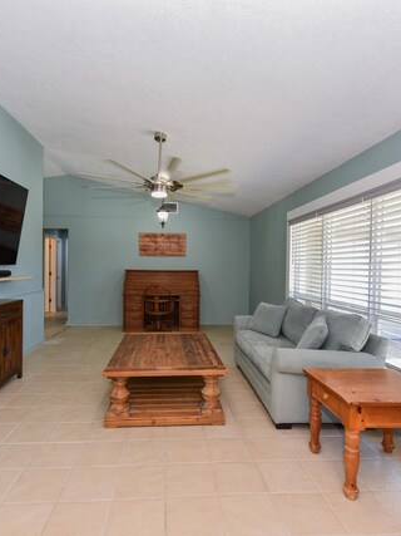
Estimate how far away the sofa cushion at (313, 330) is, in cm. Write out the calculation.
Opposite edges: (324, 314), (305, 349)
Real size ~ 33.3 cm
Size in pixels = sqrt((324 - 305)**2 + (349 - 314)**2) = 40 px
Focal length ~ 330 px
Depth = focal length * real size / size in pixels = 330 * 33.3 / 40 = 274.7 cm
